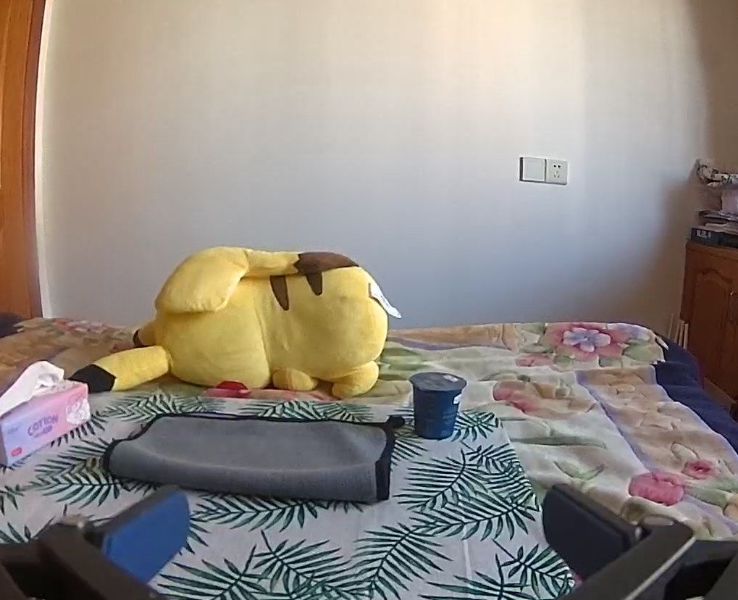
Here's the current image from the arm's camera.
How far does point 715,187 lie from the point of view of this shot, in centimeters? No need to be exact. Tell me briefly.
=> In camera coordinates, point 715,187 has a depth of 158 centimeters.
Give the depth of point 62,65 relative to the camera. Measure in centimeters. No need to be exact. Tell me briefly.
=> The estimated depth of point 62,65 from the camera is 173 centimeters.
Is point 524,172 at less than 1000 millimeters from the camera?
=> nope
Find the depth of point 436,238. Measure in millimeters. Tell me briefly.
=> In this image, the depth of point 436,238 is roughly 1786 millimeters.
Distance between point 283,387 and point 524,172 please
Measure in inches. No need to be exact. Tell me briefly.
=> Measured point to point, point 283,387 and point 524,172 are 50 inches apart.
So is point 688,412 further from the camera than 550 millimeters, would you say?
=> yep
